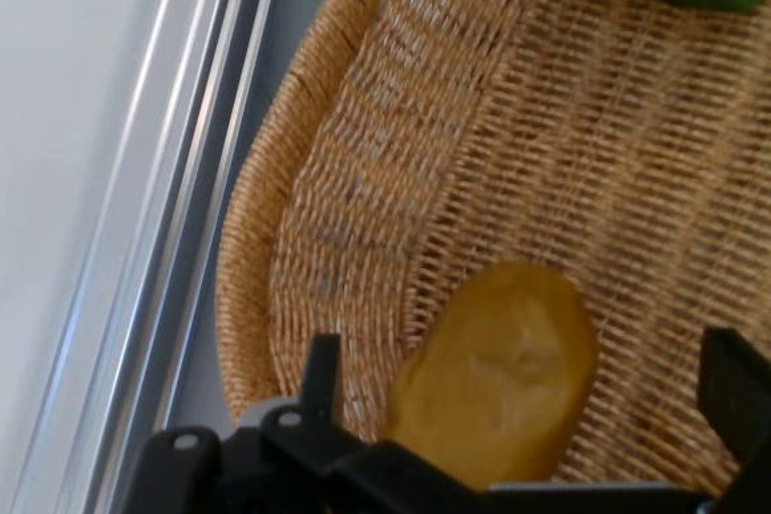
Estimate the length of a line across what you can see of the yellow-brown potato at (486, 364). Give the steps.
Actual size ~ 5.5 cm
Edge pixels: (428, 333), (579, 414)
Size in the image = sqrt((579 - 428)**2 + (414 - 333)**2) = 171 px
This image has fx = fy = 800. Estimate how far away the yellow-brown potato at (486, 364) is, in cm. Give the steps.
Depth = focal length * actual size / size in the image = 800 * 5.5 / 171 = 25.7 cm
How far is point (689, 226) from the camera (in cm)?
28.9
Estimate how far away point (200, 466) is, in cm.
11.5
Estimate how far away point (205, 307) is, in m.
0.46
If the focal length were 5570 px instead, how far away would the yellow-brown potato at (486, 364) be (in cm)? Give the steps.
Depth = focal length * actual size / size in the image = 5570 * 5.5 / 171 = 179.2 cm
